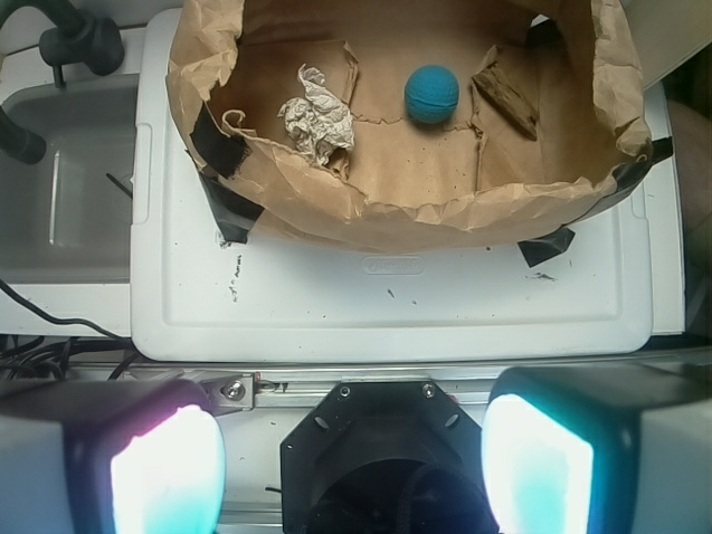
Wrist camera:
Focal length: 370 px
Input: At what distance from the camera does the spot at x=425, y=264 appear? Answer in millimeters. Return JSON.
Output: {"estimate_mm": 279}
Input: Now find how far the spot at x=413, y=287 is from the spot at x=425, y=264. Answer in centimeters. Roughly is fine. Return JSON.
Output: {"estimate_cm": 2}
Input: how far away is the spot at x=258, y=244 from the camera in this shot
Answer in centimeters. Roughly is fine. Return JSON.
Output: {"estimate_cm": 28}
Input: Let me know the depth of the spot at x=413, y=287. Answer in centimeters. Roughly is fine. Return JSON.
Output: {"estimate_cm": 28}
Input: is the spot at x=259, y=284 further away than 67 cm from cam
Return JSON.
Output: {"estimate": false}
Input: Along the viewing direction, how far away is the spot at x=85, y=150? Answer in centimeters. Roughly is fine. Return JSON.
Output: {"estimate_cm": 29}
